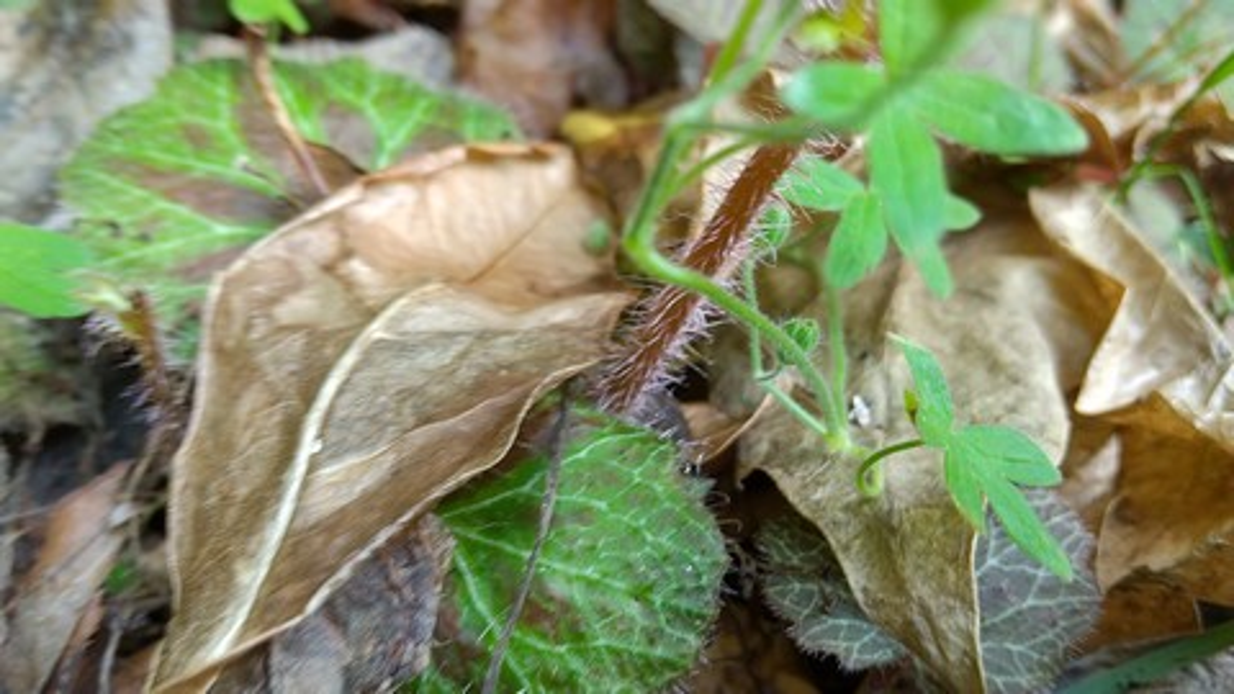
What's the real length of the small green leaflet located at <985, 463>, longest dimension (millimetres)? Return JSON.
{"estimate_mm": 28}
How broad is the twig located at <281, 111> (millimetres)? Return JSON.
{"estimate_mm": 2}
Find the true width of the reddish hairy stem located at <679, 302>. Use millimetres. Return JSON.
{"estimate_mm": 5}
